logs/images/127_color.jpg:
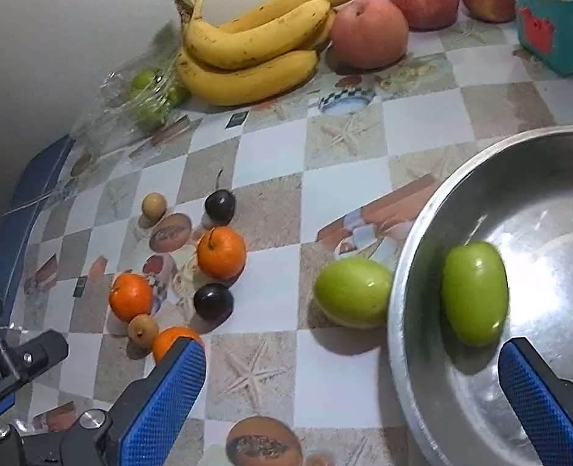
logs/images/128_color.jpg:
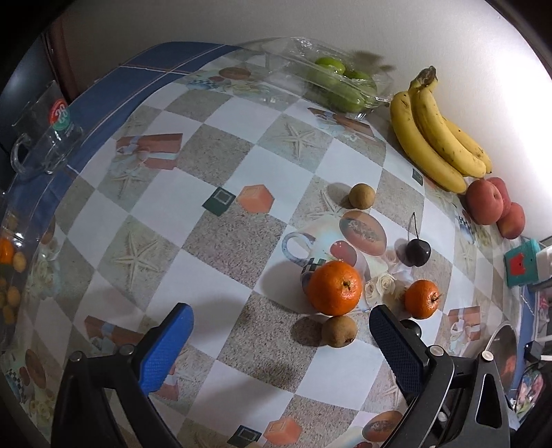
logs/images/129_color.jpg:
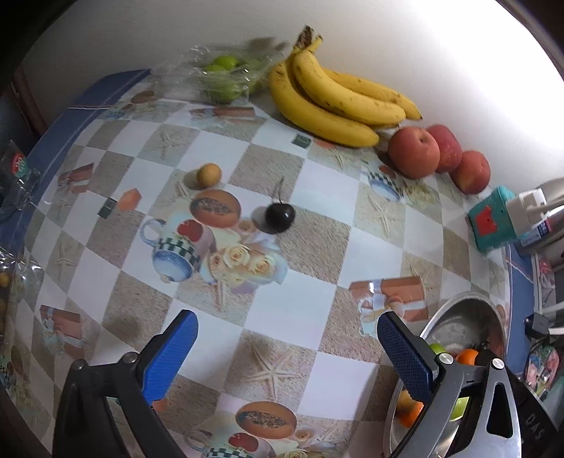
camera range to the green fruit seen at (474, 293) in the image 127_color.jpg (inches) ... 6.5
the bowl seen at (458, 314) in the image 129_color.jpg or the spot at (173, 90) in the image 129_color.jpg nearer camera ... bowl seen at (458, 314) in the image 129_color.jpg
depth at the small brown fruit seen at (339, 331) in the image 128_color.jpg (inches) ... 5.3
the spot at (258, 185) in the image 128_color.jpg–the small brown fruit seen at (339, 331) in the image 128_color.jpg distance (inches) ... 5.4
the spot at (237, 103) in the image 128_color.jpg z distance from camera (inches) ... 8.4
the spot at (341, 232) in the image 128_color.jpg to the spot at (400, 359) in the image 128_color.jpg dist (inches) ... 5.1
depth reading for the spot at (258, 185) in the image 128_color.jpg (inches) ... 7.3
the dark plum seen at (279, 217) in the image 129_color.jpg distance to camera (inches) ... 7.3
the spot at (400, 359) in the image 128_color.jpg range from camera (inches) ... 2.8
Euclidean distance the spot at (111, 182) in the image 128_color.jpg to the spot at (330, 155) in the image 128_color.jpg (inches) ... 9.3
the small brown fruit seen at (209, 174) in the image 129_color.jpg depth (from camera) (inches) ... 7.4
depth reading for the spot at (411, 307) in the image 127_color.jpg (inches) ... 7.0
